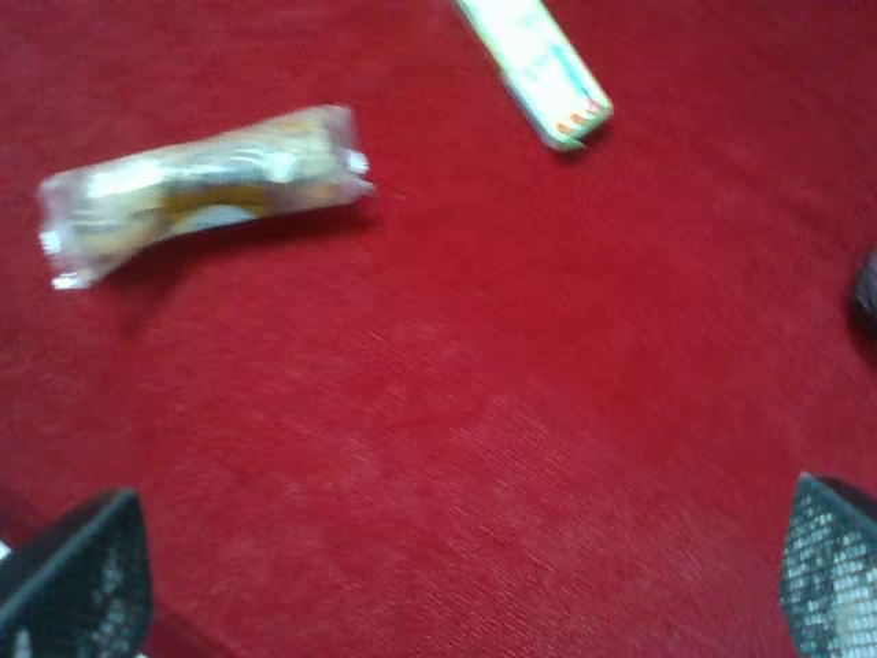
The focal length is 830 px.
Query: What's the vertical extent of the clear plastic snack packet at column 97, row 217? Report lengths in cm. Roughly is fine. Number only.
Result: 4
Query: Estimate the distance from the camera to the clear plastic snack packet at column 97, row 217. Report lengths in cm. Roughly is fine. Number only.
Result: 34
